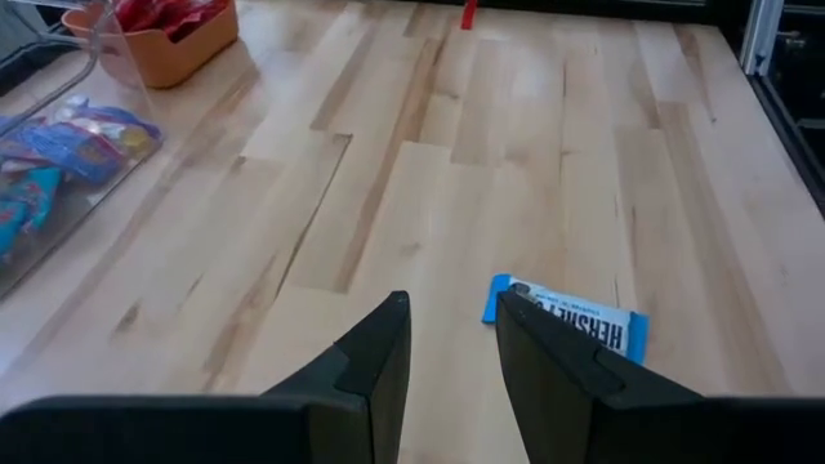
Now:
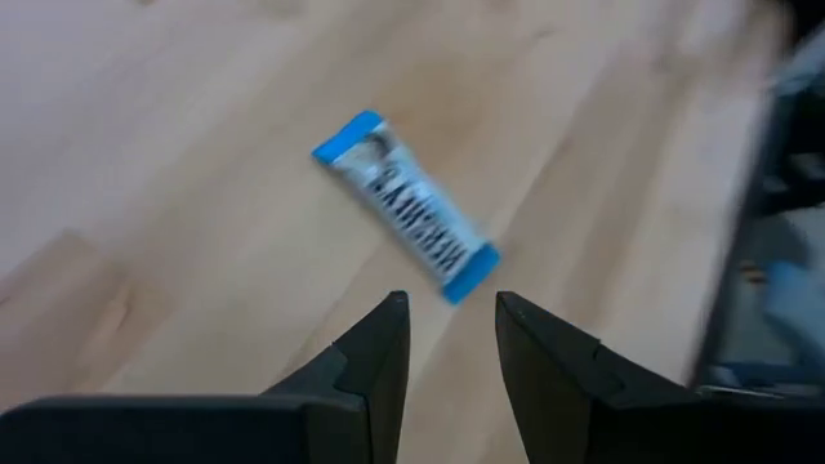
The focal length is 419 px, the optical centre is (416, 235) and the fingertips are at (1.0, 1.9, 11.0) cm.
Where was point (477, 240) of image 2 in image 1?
[623, 313]
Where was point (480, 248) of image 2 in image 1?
[629, 318]
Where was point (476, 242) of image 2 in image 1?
[624, 317]
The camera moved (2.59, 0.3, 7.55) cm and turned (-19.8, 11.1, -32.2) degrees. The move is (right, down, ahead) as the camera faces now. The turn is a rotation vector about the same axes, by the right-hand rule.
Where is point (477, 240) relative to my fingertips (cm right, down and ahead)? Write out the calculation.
Match in image 1: (623, 313)
Lens distortion: small, but the parallax is too slight for a reliable depth
Estimated depth ≈ 19.0 cm
Right of the camera = (x − centre x) × depth ÷ focal length = (477 − 416) × 19.0 ÷ 419 = 2.8 cm
Down from the camera = (y − centre y) × depth ÷ focal length = (240 − 235) × 19.0 ÷ 419 = 0.2 cm
From the fingertips = (right, down, depth) − fingertips = (2.8, 0.2, 19.0) − (1.0, 1.9, 11.0) = (1.8, -1.7, 8.0) cm
Would the fingertips close on that exact spot? no
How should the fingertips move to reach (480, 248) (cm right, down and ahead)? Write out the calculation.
Match in image 1: (629, 318)
Lens distortion: small, but the parallax is too slight for a reliable depth
Estimated depth ≈ 19.1 cm
Right of the camera = (x − centre x) × depth ÷ focal length = (480 − 416) × 19.1 ÷ 419 = 2.9 cm
Down from the camera = (y − centre y) × depth ÷ focal length = (248 − 235) × 19.1 ÷ 419 = 0.6 cm
From the fingertips = (right, down, depth) − fingertips = (2.9, 0.6, 19.1) − (1.0, 1.9, 11.0) = (1.9, -1.3, 8.1) cm
Would the fingertips close on that exact spot? no
